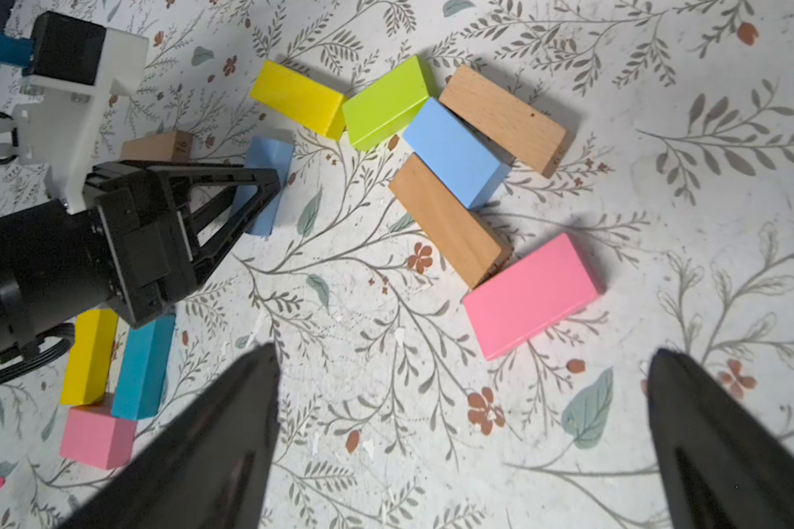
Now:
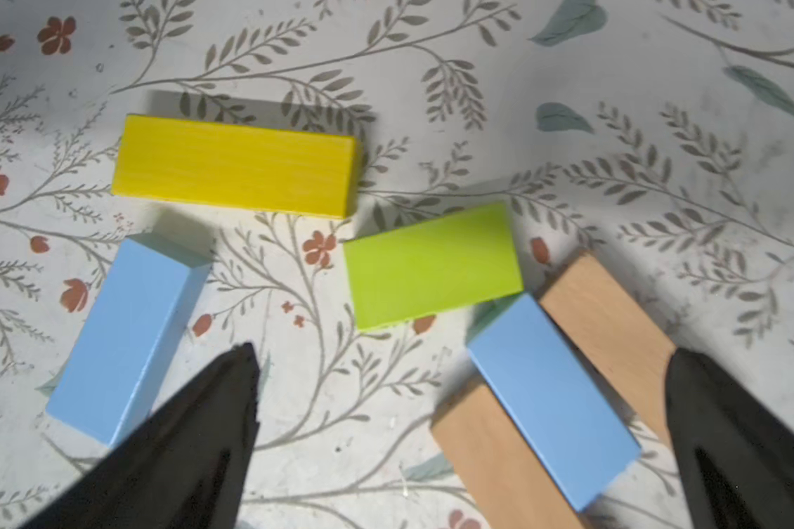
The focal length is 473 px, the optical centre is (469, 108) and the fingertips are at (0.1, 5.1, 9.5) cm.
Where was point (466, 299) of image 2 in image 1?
[402, 111]
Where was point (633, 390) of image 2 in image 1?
[508, 141]
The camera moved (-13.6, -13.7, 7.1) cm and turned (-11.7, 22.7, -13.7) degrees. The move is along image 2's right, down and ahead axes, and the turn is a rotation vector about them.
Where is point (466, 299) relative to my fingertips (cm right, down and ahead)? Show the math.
Same point in image 1: (402, 111)
Lens distortion: small
Corrected for the turn = (402, 111) rotated by (11.7, -22.7, 13.7) degrees = (199, -39)
Disparity in y = -39 - 299 = -338 px
Pixels from centre = -39 - 108 = -147 px
Depth = (focal length × move down - pixels from centre × move ahead) / disparity = (473 × (-13.7) - (-147) × 7.1) / (-338) = (-6480.1 - (-1043.7)) / (-338) = -5436.4 / (-338) = 16.1 cm
Right of the camera ≈ -0.1 cm
Down from the camera ≈ 6.1 cm
Offset = (right, down, depth) - fingertips = (-0.1, 6.1, 16.1) - (0.1, 5.1, 9.5) = (-0.2, 1.0, 6.6) cm
Would the fingertips close on that exact spot? no
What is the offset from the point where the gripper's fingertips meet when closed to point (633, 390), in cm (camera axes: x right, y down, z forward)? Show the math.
Same point in image 1: (508, 141)
Lens distortion: small
Corrected for the turn = (508, 141) rotated by (11.7, -22.7, 13.7) degrees = (319, 28)
Disparity in y = 28 - 390 = -362 px
Pixels from centre = 28 - 108 = -80 px
Depth = (focal length × move down - pixels from centre × move ahead) / disparity = (473 × (-13.7) - (-80) × 7.1) / (-362) = (-6480.1 - (-568)) / (-362) = -5912.1 / (-362) = 16.3 cm
Right of the camera ≈ 5.7 cm
Down from the camera ≈ 9.1 cm
Offset = (right, down, depth) - fingertips = (5.7, 9.1, 16.3) - (0.1, 5.1, 9.5) = (5.6, 4.0, 6.8) cm
Would the fingertips close on that exact spot? no
